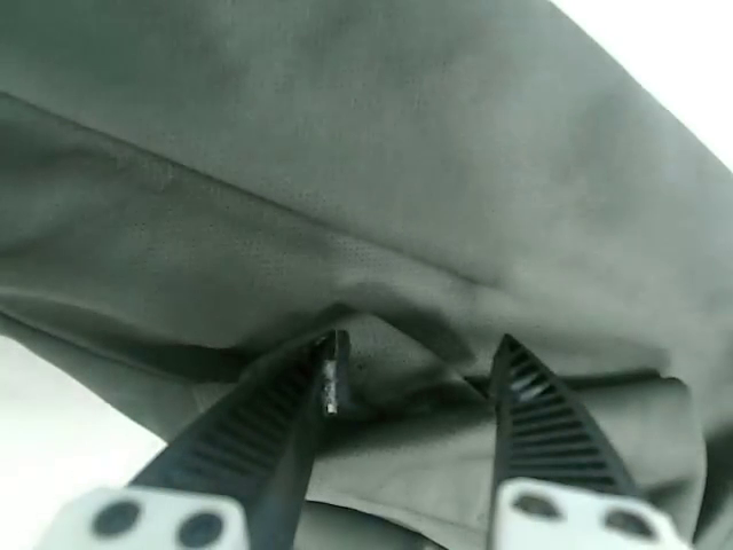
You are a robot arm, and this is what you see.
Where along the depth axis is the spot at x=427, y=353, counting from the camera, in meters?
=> 0.146 m.
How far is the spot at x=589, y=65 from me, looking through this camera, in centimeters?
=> 12.9 cm.
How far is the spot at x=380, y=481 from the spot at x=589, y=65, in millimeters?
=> 124 mm.
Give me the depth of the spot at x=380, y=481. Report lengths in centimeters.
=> 14.9 cm.
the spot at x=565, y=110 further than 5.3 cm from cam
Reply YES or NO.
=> YES.
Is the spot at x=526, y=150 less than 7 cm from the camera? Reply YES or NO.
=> NO.
